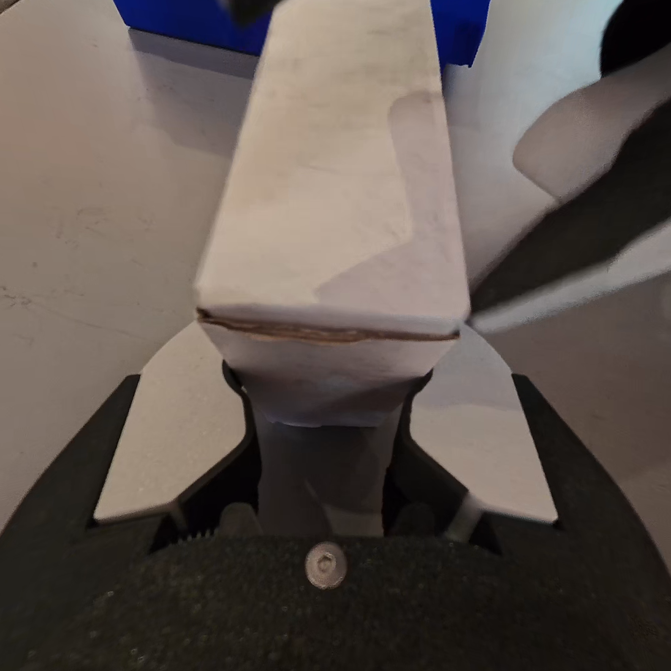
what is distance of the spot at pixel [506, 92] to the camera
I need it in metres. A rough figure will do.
0.28 m
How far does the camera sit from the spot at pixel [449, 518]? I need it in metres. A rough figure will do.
0.07 m
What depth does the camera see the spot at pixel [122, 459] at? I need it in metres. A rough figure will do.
0.07 m
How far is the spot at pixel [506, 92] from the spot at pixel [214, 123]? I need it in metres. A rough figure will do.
0.23 m
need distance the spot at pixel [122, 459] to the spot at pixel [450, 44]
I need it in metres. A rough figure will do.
0.30 m
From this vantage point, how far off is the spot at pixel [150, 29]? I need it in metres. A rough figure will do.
0.27 m
